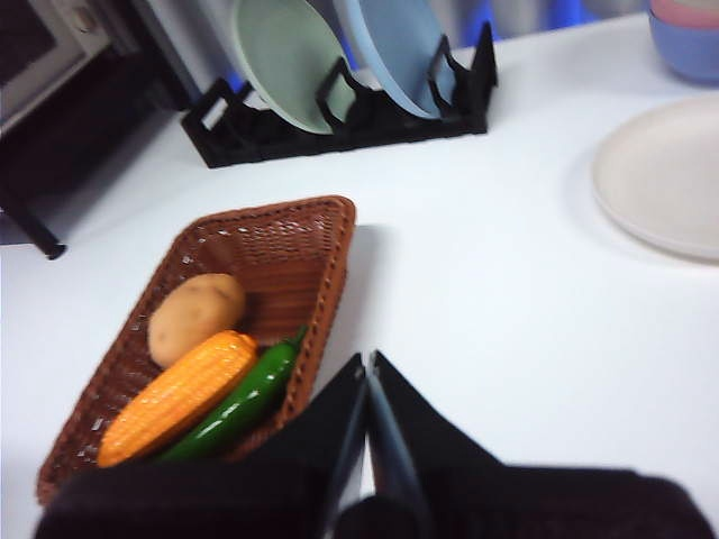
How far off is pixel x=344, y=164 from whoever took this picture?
The range from the camera to pixel x=344, y=164 is 24.9 inches.

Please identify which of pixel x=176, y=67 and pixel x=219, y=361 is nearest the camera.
When pixel x=176, y=67 and pixel x=219, y=361 are compared by distance to the camera, the closer is pixel x=219, y=361.

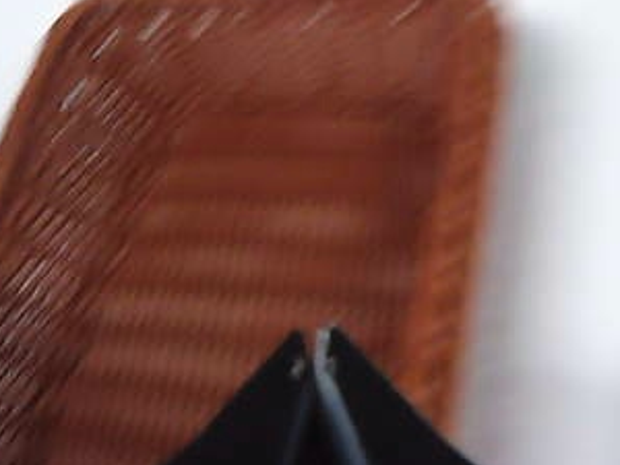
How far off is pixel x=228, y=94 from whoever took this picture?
The range from the camera to pixel x=228, y=94 is 16.3 inches.

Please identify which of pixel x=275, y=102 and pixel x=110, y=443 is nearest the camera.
When pixel x=275, y=102 and pixel x=110, y=443 are compared by distance to the camera, the closer is pixel x=110, y=443.

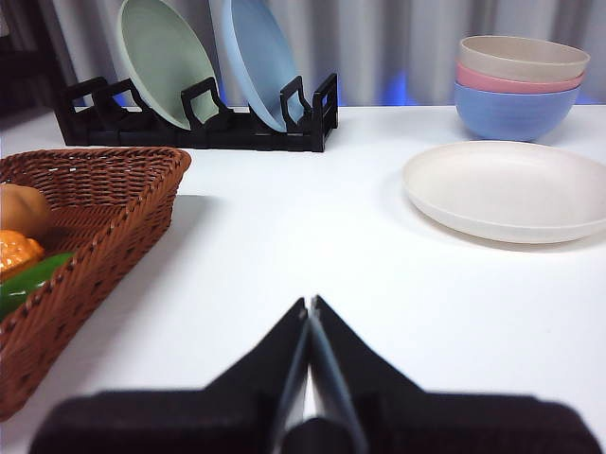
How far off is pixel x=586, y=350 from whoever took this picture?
The range from the camera to pixel x=586, y=350 is 10.2 inches.

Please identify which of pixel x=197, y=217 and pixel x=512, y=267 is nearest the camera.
When pixel x=197, y=217 and pixel x=512, y=267 are compared by distance to the camera, the closer is pixel x=512, y=267.

